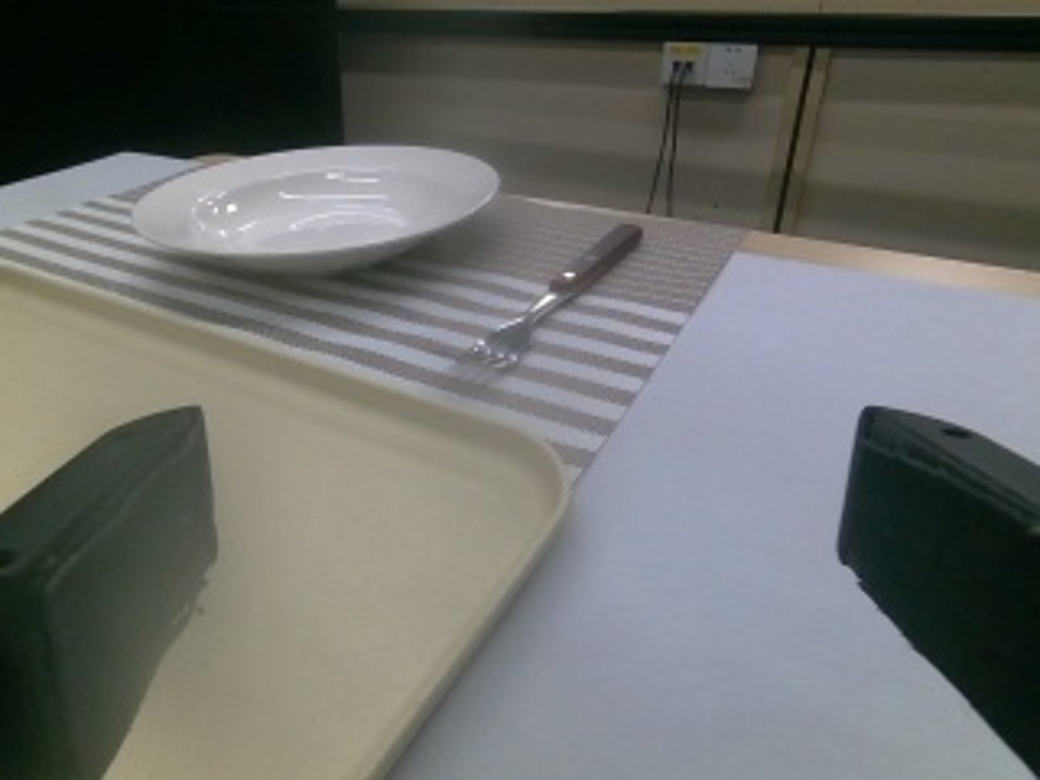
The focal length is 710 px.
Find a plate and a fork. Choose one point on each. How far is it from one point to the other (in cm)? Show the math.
Plate: at (313, 209), depth ≈ 46.7 cm
Fork: at (502, 349), depth ≈ 31.3 cm
Gap in the image plane ≈ 15.4 cm
Depth gap = 46.7 − 31.3 = 15.4 cm
Total distance = √(gap in the image plane² + depth gap²) = √(15.4² + 15.4²) = 21.8 cm
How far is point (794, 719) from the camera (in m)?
0.161
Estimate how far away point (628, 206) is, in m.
1.527
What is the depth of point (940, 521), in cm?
7.4
